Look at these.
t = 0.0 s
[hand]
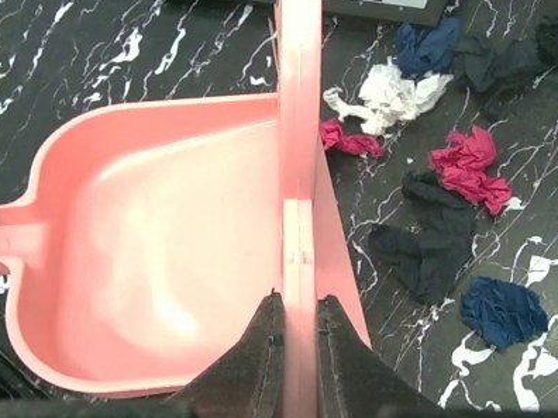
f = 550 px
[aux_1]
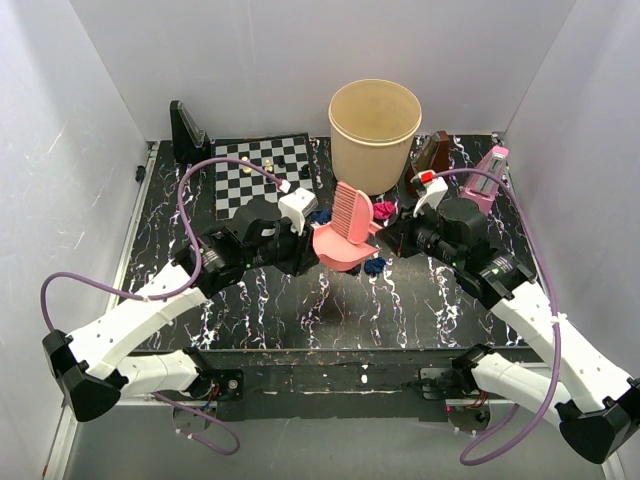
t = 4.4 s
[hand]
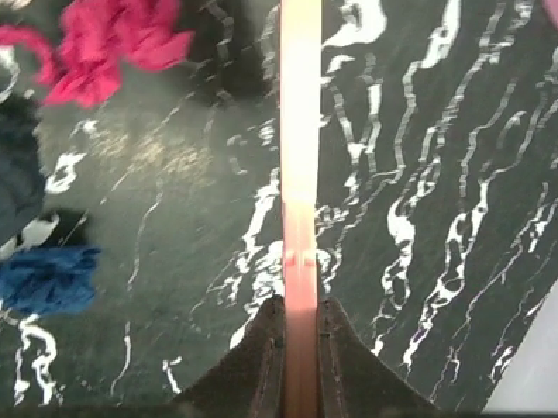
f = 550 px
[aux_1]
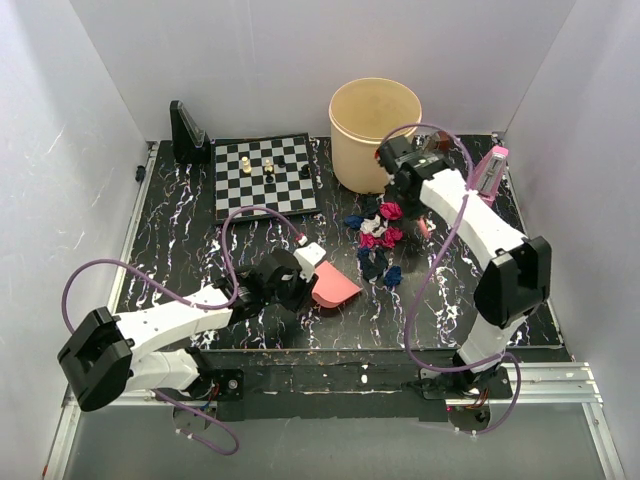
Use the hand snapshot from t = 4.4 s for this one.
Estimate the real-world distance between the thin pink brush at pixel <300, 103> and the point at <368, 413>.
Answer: My estimate is 0.080 metres.
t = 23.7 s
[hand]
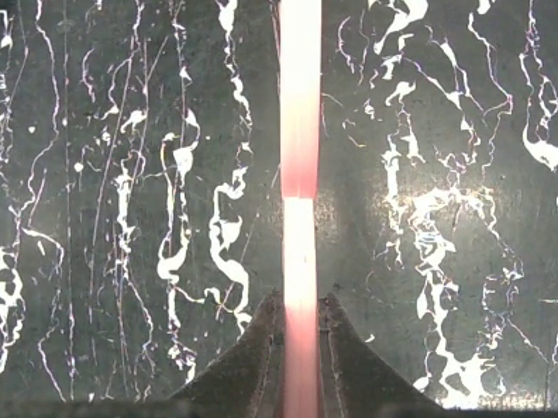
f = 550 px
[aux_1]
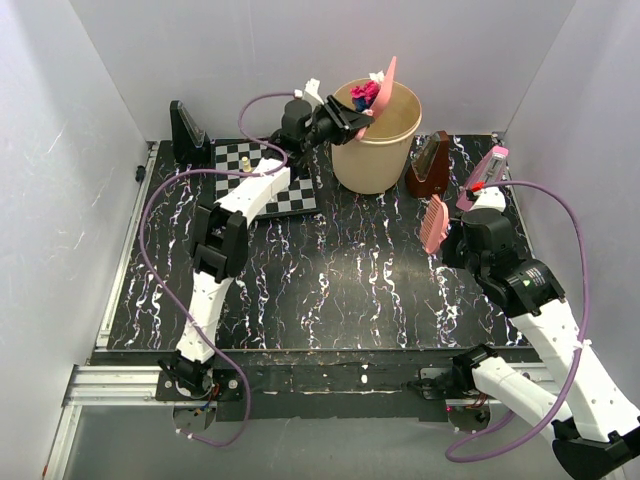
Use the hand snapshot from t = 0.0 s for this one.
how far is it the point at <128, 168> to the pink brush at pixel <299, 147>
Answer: Around 0.148 metres, point to point.
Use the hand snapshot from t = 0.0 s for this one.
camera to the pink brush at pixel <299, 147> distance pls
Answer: 0.138 metres, roughly.
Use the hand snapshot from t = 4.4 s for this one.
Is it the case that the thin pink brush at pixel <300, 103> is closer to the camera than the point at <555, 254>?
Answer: Yes
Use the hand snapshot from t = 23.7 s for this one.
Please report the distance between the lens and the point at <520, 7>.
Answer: It's about 0.365 metres away.
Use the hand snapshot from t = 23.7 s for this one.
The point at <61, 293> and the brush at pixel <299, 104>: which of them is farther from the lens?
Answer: The point at <61, 293> sits farther back.
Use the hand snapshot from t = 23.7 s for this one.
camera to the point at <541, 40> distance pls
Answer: The depth is 0.360 metres.
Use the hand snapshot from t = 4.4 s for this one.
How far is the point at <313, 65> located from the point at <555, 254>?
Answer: 0.374 metres or so.
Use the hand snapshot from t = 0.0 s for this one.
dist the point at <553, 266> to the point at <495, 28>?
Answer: Estimated: 0.191 metres.
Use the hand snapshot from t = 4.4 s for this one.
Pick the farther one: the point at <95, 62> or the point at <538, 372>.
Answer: The more distant is the point at <538, 372>.
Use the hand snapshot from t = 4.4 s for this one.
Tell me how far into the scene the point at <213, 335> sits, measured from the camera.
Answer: Around 0.344 metres.
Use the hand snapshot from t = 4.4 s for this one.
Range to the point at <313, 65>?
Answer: The point at <313, 65> sits about 0.132 metres away.
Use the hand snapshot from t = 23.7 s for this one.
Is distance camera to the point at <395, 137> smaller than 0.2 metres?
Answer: No
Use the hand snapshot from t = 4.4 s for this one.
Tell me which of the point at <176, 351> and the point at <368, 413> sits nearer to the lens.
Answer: The point at <368, 413> is closest.
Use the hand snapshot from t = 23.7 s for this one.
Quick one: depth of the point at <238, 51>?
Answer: Its depth is about 0.399 metres.
